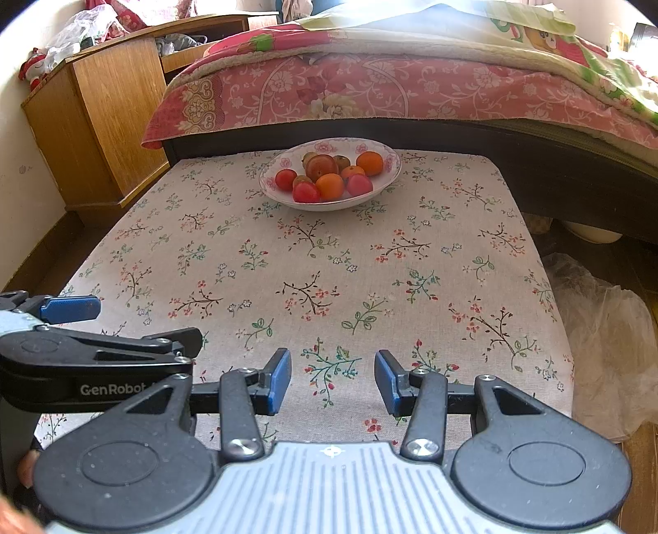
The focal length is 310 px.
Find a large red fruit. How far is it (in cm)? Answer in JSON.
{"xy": [304, 193], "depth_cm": 33.7}
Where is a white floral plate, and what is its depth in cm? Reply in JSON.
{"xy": [348, 147], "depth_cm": 42.2}
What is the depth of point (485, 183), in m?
0.361
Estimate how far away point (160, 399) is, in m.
0.076
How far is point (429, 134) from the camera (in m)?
0.418
